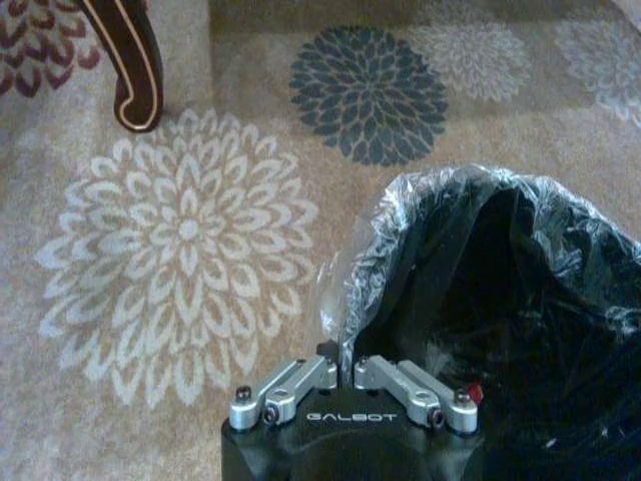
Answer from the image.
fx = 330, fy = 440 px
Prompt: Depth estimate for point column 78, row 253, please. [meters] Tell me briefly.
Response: Point column 78, row 253 appears at a camera distance of 0.51m.

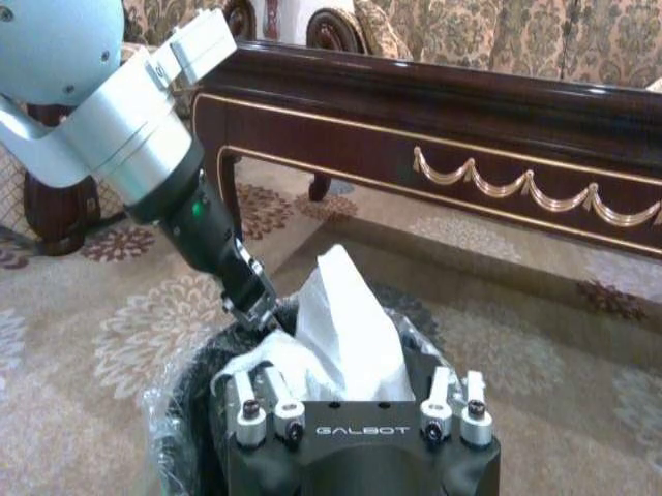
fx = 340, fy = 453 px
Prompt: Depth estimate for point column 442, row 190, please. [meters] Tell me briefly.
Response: Point column 442, row 190 appears at a camera distance of 0.71m.

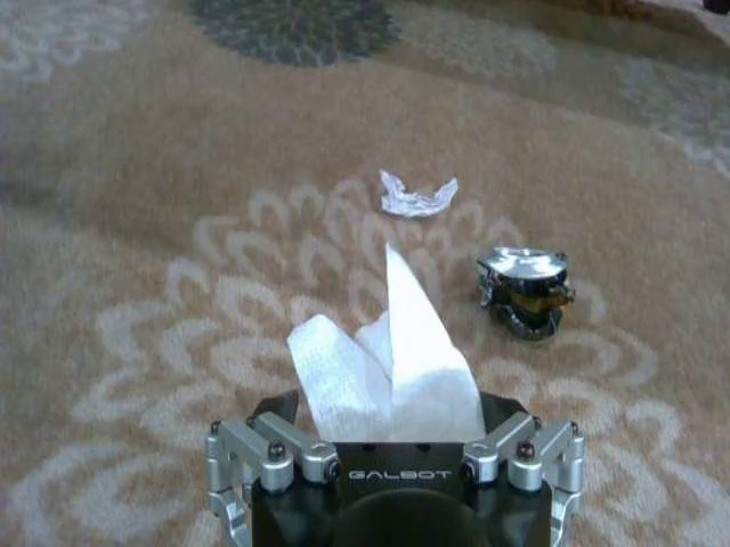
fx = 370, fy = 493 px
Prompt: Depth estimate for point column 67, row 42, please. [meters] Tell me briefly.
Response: Point column 67, row 42 appears at a camera distance of 0.50m.

